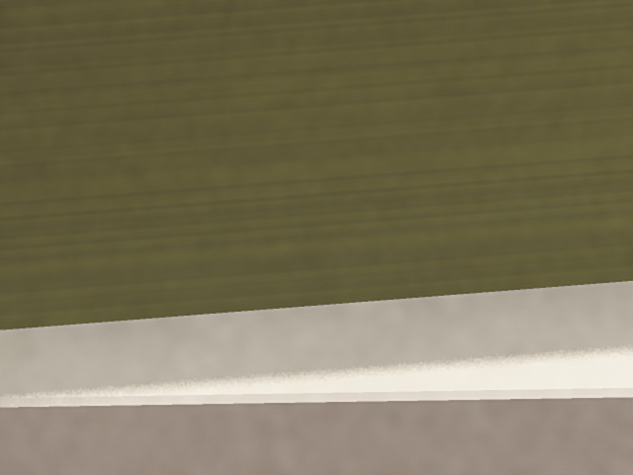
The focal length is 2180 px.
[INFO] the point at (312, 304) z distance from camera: 0.687 m
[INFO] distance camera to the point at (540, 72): 0.663 m
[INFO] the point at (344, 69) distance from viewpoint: 0.659 m
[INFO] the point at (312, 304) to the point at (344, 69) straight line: 0.078 m
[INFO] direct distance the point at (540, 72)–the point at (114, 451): 0.172 m
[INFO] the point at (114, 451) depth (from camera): 0.640 m
